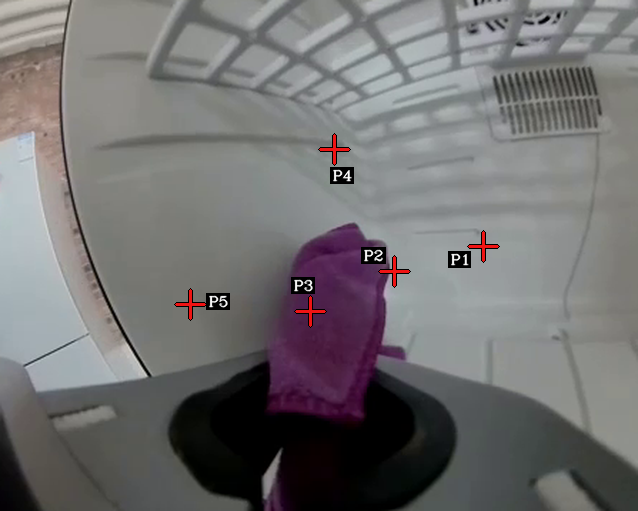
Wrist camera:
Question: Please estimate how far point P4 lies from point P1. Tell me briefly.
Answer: The 3D distance between point P4 and point P1 comes to 15.1 centimetres.

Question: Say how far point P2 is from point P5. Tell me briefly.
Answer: Point P2 and point P5 sit about 18.8 centimetres from each other.

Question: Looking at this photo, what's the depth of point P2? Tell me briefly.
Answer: From the lens, point P2 is about 21.5 centimetres away.

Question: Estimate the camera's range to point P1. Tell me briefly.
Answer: The camera sees point P1 at a depth of 16.0 centimetres.

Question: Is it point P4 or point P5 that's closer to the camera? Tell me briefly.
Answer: The nearer to the camera, of point P4 and point P5, is point P5.

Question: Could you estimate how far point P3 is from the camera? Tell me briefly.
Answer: The estimated depth of point P3 from the camera is 8.6 centimetres.

